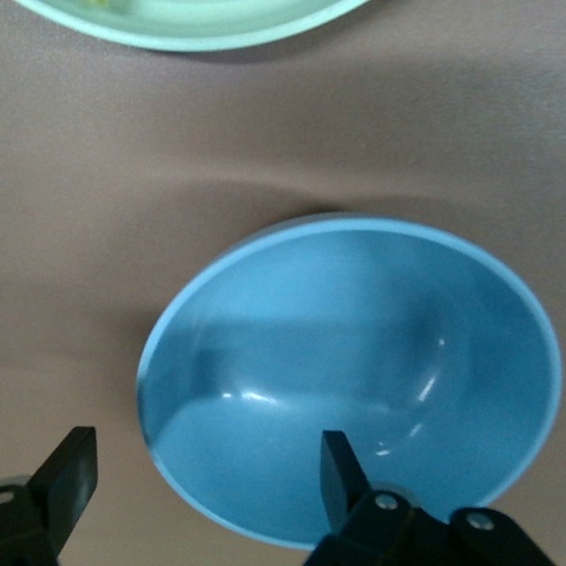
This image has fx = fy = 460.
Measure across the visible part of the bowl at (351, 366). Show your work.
Real size: about 13.1 cm
Opposite edges: (139, 421), (553, 329)
Size in pixels = sqrt((553 - 139)^2 + (421 - 329)^2) = 424 px
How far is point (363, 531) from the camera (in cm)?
9.7
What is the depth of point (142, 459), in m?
0.24
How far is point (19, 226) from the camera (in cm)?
18.3
